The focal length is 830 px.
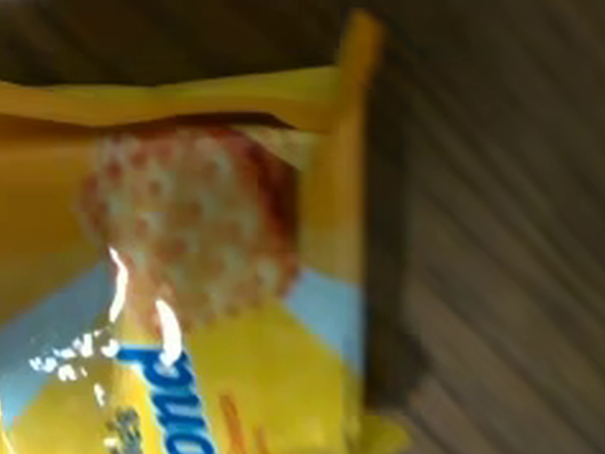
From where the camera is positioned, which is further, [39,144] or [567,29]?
[567,29]

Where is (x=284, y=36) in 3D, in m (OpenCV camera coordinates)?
(-0.003, -0.026, 0.113)

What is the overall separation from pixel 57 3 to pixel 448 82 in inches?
2.20

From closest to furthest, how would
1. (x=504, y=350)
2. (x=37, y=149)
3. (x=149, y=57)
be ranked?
(x=37, y=149) → (x=149, y=57) → (x=504, y=350)

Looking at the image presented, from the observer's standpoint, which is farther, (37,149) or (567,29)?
(567,29)

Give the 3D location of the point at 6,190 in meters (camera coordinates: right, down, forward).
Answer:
(-0.034, -0.004, 0.092)

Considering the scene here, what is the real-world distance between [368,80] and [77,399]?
0.06m

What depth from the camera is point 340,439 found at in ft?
0.37

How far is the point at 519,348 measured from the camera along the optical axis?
0.472 feet

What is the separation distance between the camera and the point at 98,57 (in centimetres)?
11.0

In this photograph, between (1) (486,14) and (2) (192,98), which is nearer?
(2) (192,98)

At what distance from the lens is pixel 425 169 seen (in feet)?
0.41

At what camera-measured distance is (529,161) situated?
127mm

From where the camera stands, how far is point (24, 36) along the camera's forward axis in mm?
108

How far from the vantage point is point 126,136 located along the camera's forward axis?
92 mm

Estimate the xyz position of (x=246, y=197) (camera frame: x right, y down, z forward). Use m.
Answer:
(-0.007, -0.004, 0.096)

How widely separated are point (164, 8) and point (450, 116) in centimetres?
4.4

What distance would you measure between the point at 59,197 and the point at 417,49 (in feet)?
0.18

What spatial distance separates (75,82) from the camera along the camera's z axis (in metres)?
0.11

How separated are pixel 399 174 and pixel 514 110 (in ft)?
0.06

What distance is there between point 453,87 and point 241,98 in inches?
1.56

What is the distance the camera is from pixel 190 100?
0.09 metres

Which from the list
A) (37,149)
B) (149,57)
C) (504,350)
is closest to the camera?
(37,149)
